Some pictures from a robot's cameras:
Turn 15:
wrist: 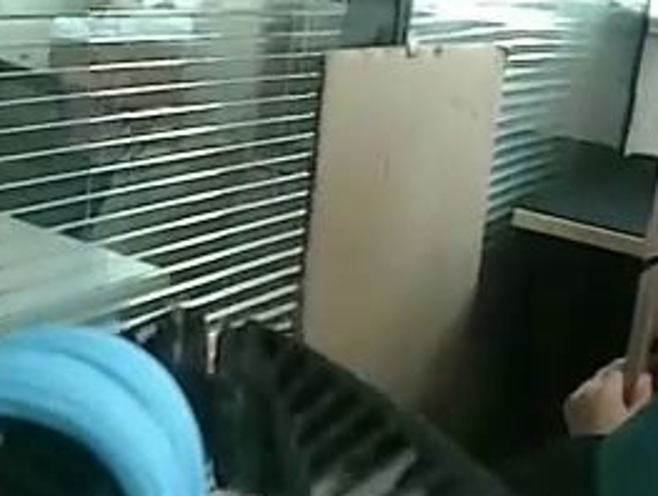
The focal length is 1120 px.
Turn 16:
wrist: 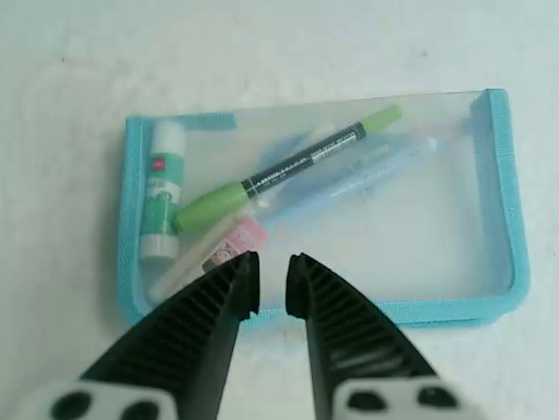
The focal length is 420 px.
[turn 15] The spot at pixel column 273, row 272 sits 1.2 m from the camera.
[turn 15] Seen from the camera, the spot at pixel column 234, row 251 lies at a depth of 1.2 m.
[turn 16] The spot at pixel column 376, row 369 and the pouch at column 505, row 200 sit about 0.2 m from each other.
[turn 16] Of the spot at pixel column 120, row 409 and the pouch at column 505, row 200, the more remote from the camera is the pouch at column 505, row 200.
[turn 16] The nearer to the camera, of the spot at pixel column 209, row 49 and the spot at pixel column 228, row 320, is the spot at pixel column 228, row 320.
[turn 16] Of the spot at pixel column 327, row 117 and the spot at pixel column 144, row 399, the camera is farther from the spot at pixel column 327, row 117.
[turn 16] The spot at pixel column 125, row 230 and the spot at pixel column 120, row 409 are 0.2 m apart.
